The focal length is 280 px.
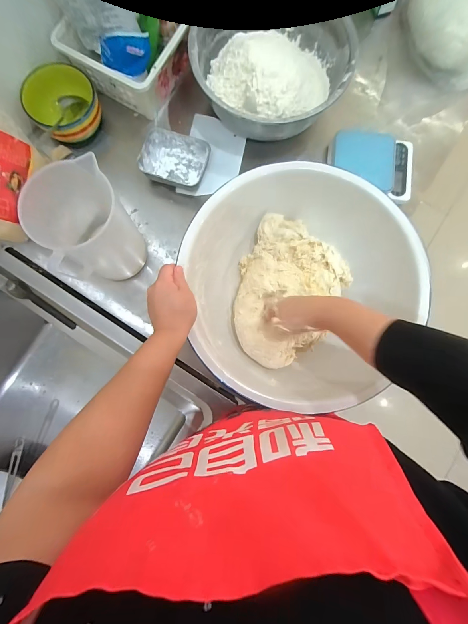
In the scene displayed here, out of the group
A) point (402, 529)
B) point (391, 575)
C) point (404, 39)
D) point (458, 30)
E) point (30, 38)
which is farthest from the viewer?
point (404, 39)

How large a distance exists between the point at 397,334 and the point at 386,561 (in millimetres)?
271

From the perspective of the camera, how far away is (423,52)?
0.634 m

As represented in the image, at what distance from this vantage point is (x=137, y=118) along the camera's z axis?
0.648 meters

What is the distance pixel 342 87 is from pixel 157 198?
1.399 feet

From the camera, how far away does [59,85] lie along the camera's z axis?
21.77 inches

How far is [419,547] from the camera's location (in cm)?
12.7

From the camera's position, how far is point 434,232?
5.419 feet

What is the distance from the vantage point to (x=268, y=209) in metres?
0.540

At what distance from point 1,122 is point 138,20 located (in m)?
0.304

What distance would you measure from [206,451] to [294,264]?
36.7 centimetres

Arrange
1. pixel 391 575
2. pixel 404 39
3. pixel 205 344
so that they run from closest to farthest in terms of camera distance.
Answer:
1. pixel 391 575
2. pixel 205 344
3. pixel 404 39

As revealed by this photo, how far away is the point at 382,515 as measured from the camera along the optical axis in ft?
0.473

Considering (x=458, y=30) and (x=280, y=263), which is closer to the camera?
(x=280, y=263)

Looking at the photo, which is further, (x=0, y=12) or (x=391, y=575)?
(x=0, y=12)

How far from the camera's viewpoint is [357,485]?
0.163m

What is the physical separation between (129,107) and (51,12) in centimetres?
19.4

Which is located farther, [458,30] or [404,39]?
[404,39]

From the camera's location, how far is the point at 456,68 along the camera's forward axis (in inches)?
24.45

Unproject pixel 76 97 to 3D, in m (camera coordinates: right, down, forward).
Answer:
(-0.333, -0.454, 0.584)

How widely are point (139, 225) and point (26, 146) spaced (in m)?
0.246

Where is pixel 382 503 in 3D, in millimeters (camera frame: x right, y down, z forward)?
(81, 104, 151)

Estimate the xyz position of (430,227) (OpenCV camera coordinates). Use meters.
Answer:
(1.163, -0.502, 1.631)
